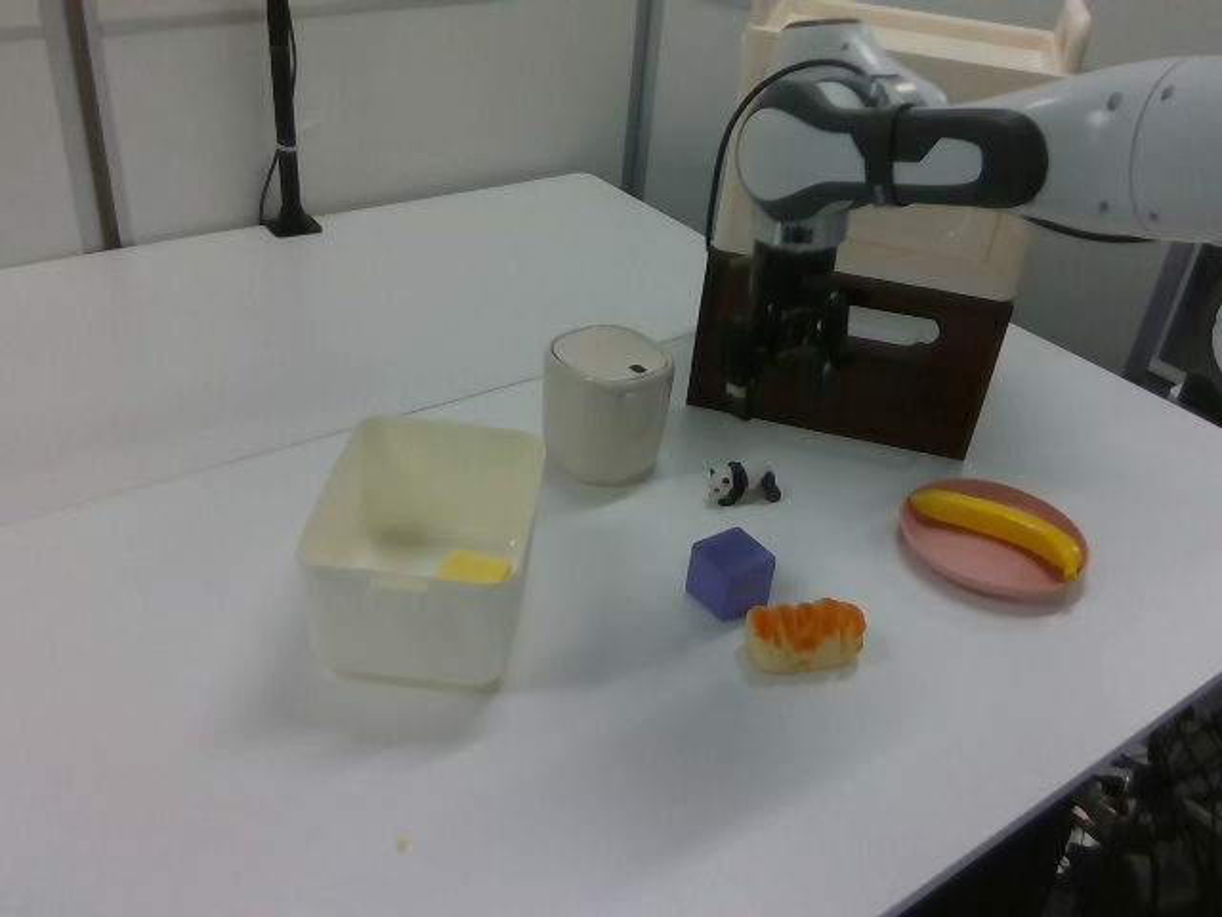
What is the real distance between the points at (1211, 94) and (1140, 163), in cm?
5.0
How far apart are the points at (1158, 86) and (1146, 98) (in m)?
0.009
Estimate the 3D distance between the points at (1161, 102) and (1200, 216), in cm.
7.0
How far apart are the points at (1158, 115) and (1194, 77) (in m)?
0.028
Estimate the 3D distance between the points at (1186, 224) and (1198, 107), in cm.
6.7
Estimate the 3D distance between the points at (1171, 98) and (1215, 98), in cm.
2.5
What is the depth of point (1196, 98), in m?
0.660
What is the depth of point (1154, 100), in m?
0.679
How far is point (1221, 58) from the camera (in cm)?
67.7
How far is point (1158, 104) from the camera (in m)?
0.676
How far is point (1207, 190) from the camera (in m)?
0.658
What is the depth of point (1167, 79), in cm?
68.1
